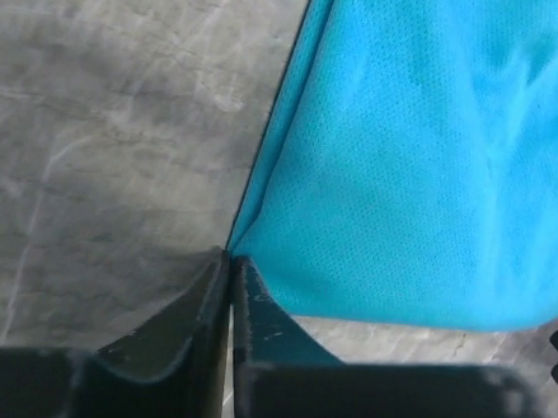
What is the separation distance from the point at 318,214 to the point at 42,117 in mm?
85

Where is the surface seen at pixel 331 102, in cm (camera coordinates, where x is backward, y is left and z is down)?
(-14.7, -1.5, -3.1)

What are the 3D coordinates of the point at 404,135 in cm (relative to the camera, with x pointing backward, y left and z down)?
(-16.3, -4.0, -2.4)

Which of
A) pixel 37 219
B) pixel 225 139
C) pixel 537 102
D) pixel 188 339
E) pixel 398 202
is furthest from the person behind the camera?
pixel 537 102

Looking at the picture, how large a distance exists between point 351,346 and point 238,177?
9.9 centimetres

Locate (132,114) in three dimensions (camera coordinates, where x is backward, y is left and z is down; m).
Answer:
(-0.120, 0.036, -0.023)

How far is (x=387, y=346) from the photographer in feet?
0.73

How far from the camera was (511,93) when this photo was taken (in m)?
0.19

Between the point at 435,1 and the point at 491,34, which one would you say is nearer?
the point at 435,1

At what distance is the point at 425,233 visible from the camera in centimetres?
17.8

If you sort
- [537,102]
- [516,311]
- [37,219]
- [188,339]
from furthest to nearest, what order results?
[516,311] → [537,102] → [37,219] → [188,339]

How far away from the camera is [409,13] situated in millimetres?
152

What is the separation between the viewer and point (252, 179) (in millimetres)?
148

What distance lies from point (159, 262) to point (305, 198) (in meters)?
0.05

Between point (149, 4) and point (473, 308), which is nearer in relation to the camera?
point (149, 4)

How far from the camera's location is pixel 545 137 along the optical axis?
0.21 metres

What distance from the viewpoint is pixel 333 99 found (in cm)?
14.7

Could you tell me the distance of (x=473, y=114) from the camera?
17.6cm

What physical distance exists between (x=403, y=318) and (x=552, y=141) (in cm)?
10.1

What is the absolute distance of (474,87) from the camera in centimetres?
18.0

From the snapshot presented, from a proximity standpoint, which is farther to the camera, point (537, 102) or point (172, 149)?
point (537, 102)

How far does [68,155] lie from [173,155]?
0.03 m
